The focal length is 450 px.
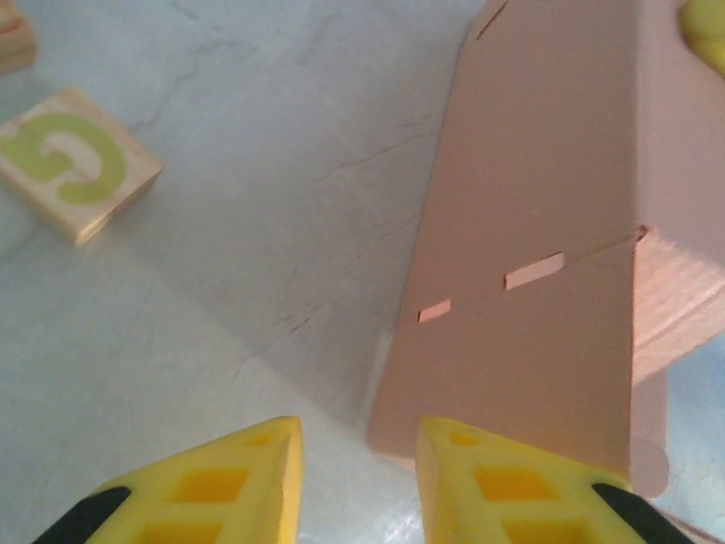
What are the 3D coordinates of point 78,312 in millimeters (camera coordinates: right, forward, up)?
(-73, 117, -10)

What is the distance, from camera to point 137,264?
0.13 meters

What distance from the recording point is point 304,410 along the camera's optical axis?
144mm

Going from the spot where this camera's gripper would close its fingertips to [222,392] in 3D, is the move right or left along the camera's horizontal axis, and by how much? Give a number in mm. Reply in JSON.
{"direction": "left", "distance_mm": 40}

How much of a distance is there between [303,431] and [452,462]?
0.08 m

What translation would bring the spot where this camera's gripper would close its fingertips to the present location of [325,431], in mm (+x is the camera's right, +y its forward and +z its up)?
(-11, 54, -17)

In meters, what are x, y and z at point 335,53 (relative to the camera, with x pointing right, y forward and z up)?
(-0.008, 0.186, 0.092)

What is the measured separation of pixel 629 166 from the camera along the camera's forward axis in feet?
0.31

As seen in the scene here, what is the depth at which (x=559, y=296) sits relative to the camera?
0.10 meters

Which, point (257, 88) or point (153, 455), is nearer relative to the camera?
point (153, 455)

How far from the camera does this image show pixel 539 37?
15.2 cm

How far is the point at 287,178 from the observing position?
16.0cm

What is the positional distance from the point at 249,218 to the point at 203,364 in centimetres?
5.0

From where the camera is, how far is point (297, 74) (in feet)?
0.57

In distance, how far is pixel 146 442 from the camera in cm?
11.9

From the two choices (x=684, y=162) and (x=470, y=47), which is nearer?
(x=684, y=162)

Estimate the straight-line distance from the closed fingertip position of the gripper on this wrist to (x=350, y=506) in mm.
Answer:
67

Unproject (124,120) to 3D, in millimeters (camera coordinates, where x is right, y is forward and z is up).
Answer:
(-70, 134, 46)

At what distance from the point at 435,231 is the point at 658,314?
0.271ft

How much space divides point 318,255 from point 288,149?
41mm

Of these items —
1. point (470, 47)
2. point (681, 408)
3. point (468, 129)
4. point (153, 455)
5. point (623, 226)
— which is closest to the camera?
point (623, 226)

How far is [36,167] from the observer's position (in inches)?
4.19

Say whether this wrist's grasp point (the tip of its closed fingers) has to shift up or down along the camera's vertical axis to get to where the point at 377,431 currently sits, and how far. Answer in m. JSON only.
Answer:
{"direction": "down", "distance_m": 0.018}

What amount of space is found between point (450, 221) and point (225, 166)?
0.08 meters

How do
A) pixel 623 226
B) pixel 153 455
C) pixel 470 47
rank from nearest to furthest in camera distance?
pixel 623 226
pixel 153 455
pixel 470 47

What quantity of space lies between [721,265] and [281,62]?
0.15 m

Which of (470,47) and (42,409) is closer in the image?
(42,409)
